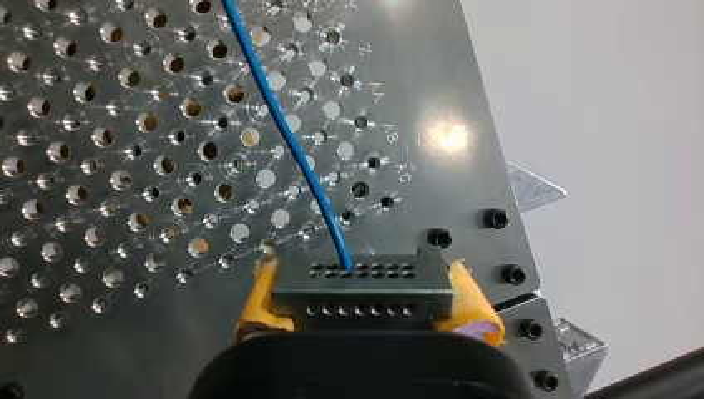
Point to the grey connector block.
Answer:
(362, 288)

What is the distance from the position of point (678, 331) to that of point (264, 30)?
29.6 cm

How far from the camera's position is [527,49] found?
0.254 metres

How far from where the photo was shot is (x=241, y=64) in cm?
22.2

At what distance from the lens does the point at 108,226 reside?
8.84 inches

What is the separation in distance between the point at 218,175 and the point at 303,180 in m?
0.038

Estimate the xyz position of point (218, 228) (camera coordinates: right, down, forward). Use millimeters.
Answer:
(-63, 7, 230)

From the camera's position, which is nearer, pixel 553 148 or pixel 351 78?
pixel 351 78

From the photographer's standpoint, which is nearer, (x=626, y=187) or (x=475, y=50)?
(x=475, y=50)

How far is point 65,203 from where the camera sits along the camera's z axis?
0.221 meters

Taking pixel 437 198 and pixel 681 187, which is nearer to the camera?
pixel 437 198

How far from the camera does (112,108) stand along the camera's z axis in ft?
0.720

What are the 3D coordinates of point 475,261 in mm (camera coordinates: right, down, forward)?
(60, 24, 247)

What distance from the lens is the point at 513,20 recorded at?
0.250 meters

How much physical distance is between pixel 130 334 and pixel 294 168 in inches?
4.24

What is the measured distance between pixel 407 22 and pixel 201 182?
11.9cm

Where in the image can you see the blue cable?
[284, 125]

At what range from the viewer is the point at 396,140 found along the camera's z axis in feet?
0.772

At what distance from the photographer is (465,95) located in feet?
0.777
